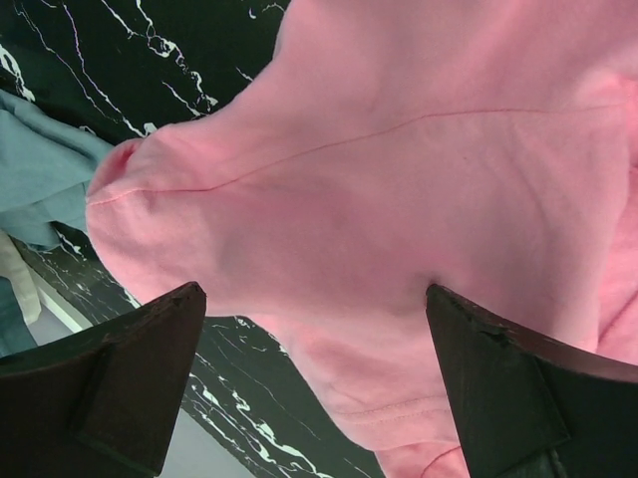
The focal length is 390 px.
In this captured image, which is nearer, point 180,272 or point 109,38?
point 180,272

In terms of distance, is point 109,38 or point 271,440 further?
point 271,440

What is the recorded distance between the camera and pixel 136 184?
16.8 centimetres

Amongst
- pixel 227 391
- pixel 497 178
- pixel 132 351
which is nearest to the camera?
pixel 132 351

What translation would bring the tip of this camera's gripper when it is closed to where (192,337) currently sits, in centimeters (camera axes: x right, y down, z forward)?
(-4.3, 1.4, -1.2)

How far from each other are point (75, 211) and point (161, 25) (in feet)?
0.524

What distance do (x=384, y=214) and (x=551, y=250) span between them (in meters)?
0.055

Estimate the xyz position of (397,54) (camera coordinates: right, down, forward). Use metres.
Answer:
(0.024, -0.058, 0.119)

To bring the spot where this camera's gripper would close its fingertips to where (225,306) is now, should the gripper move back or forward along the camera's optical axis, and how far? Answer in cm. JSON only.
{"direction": "forward", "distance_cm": 1.9}

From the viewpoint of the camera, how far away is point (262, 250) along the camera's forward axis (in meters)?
0.159

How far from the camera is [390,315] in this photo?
154 mm

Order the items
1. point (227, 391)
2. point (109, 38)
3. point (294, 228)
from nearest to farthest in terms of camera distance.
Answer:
point (294, 228)
point (109, 38)
point (227, 391)

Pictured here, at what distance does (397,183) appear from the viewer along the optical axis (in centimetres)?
13.7

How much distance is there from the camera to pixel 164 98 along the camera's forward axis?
19.6 centimetres

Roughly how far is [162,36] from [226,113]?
0.062 metres

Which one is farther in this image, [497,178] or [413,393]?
[413,393]

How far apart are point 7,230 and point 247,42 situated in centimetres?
30.7

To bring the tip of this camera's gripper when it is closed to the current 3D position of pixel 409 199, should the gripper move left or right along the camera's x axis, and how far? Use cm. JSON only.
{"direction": "right", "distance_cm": 3.3}

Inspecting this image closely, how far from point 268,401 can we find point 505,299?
0.230 meters

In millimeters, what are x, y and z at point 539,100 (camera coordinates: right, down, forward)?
(59, -38, 103)

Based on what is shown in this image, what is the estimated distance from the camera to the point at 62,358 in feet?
0.246

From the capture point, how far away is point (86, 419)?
0.244 ft

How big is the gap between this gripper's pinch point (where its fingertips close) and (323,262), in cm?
1.3

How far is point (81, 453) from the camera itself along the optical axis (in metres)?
0.074

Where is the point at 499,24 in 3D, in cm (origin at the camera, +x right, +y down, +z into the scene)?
(4.8, -5.8, 10.3)

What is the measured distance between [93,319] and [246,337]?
0.225 m

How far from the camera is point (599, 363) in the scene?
75 millimetres
